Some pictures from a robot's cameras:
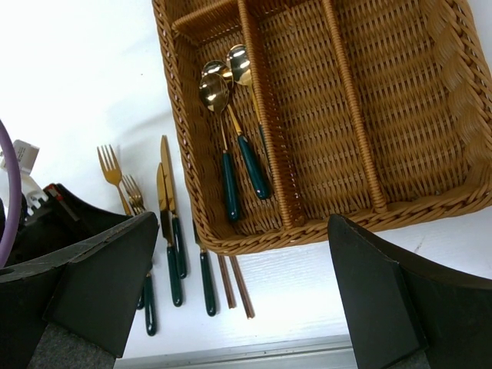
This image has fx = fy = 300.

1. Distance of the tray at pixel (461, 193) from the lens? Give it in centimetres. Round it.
25
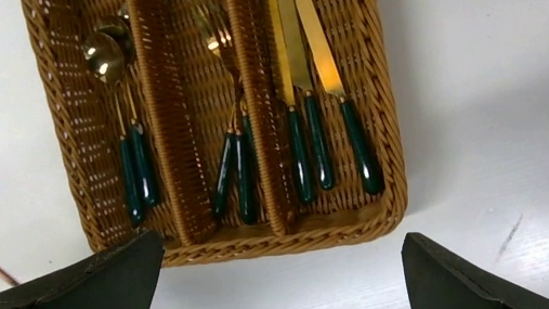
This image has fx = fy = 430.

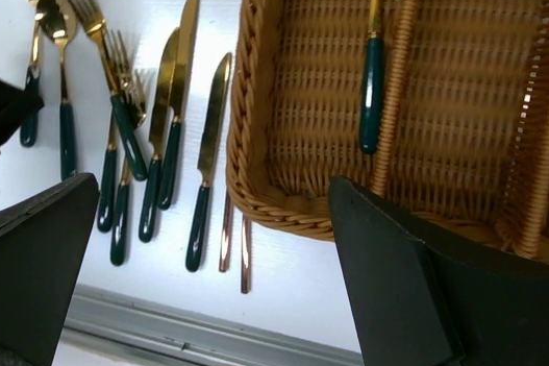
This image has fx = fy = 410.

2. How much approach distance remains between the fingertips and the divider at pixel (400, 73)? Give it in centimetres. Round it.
10
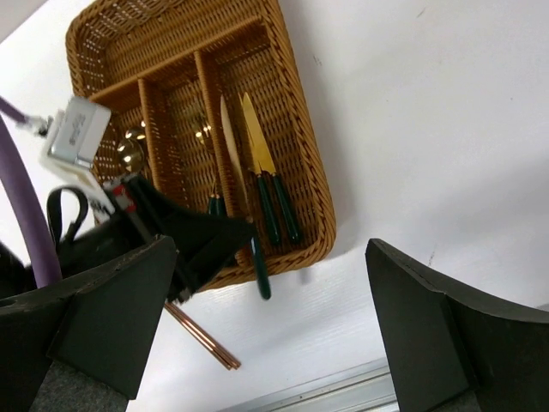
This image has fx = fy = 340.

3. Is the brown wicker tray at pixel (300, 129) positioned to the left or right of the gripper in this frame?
right
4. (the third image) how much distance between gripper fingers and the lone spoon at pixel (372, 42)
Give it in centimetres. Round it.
19
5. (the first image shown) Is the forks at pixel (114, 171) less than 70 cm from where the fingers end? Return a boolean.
True
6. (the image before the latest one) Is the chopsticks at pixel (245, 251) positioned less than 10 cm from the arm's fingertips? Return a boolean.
False
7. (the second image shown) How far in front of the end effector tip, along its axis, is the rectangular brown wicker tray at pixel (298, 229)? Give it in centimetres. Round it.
12
